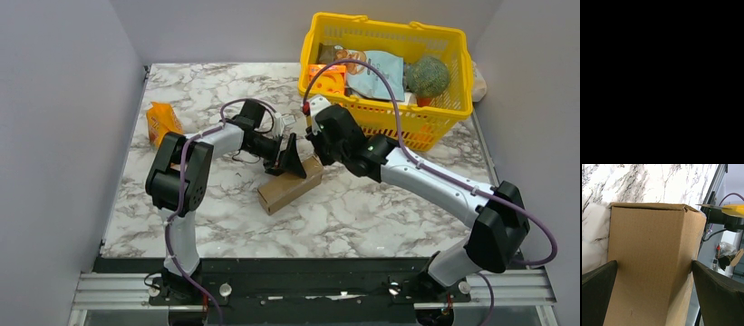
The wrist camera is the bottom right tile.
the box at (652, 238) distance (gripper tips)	4 cm.
